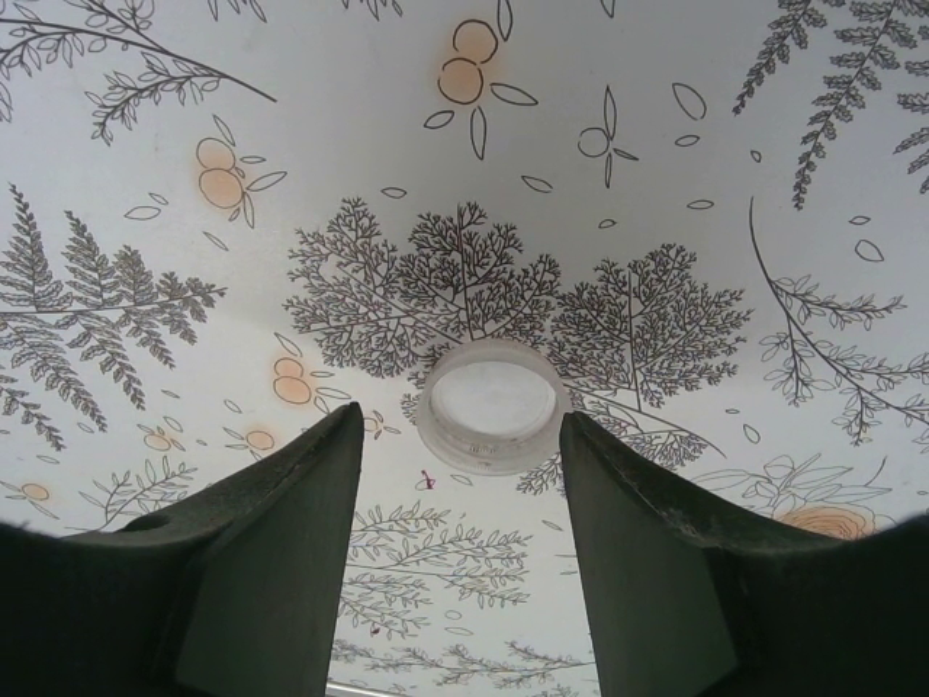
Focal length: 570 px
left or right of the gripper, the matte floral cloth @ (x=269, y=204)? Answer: left
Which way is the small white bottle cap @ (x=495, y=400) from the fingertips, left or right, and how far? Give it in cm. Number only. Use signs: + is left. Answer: -1.0
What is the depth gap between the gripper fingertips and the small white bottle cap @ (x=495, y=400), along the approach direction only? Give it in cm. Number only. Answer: 1.3
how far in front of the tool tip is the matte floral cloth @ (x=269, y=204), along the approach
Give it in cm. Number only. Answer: 3.2
